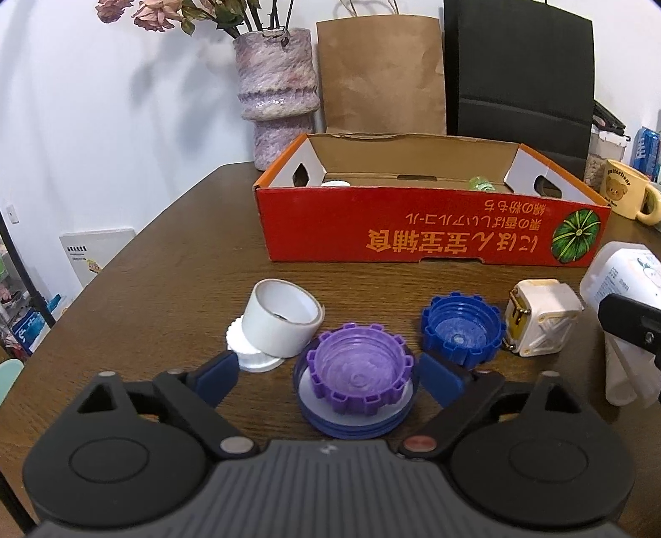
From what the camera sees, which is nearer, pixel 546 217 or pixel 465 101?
pixel 546 217

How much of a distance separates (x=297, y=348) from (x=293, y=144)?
26.5cm

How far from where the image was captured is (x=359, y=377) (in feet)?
0.484

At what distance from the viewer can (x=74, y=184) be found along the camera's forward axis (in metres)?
0.682

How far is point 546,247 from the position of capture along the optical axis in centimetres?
23.4

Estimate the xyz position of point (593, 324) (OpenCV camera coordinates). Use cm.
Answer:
(21.0, 4.2, 18.1)

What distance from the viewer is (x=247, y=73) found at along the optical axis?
39.5cm

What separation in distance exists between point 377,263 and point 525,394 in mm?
193

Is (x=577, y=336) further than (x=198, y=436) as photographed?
Yes

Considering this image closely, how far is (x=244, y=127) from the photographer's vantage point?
564 mm

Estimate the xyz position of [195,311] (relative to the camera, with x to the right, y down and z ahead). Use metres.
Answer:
(-0.106, 0.033, 0.228)

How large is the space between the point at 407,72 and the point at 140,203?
2.274 ft

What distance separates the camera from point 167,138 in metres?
0.591

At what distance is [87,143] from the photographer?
604 millimetres

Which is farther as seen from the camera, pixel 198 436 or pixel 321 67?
pixel 321 67

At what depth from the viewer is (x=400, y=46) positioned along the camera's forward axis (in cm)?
39.3

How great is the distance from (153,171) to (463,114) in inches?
26.42

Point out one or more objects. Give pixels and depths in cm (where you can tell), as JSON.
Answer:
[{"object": "small white bottle", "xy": [625, 374]}, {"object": "purple vase", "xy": [277, 92], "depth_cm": 40.7}, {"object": "purple toothed cap", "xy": [358, 370], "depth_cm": 15.1}, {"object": "white tape roll", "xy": [285, 319]}, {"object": "wide blue lid", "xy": [352, 420], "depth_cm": 13.7}, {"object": "red box", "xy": [415, 239], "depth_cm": 24.6}]
